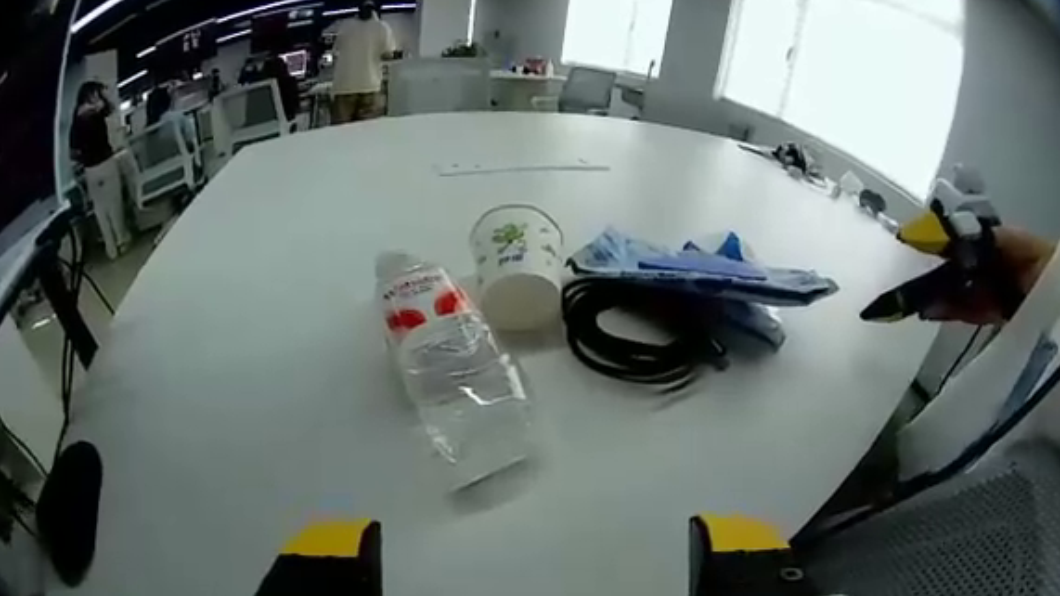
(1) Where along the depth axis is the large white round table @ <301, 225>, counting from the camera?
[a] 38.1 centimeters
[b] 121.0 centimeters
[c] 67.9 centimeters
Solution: a
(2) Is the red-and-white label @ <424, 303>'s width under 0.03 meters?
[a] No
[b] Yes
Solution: a
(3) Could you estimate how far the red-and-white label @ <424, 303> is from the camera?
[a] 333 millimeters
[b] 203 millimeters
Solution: b
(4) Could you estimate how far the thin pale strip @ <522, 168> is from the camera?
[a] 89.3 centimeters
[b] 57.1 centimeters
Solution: b
